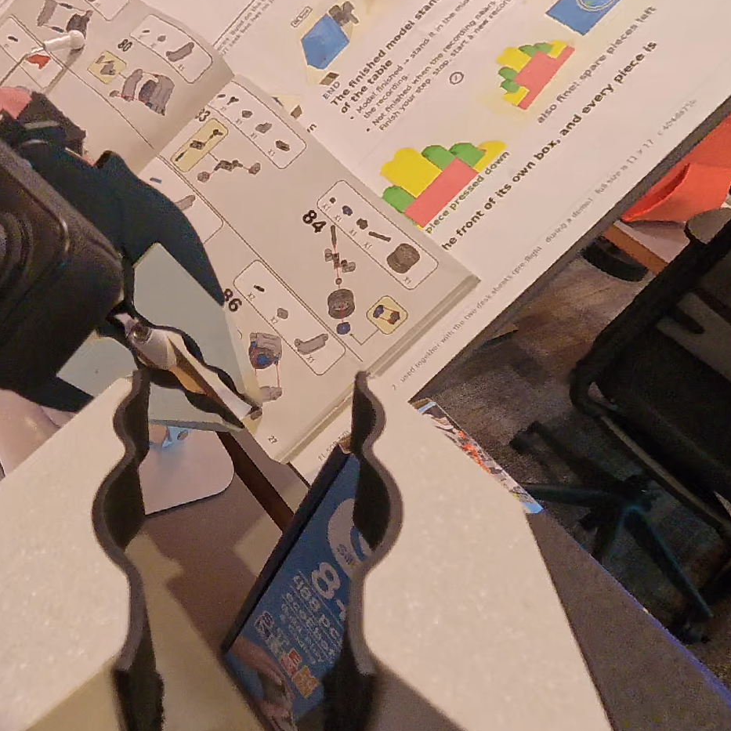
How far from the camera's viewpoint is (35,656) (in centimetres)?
6.2

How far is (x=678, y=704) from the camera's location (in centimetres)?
7.0

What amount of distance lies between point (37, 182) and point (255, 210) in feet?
0.644

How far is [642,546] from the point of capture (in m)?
1.711

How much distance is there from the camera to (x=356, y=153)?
1.104ft

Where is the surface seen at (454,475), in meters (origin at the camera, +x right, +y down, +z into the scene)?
(0.013, 0.018, 0.103)

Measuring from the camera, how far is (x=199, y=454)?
19.11 inches

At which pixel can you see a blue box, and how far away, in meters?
(300, 591), 0.295 meters

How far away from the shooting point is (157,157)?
350mm

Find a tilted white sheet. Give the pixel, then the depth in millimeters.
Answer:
(515,30), 340 millimeters

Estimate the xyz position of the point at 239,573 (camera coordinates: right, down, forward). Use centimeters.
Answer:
(-9.3, 15.1, 42.8)

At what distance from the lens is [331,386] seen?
11.64 inches

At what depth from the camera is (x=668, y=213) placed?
1.600m
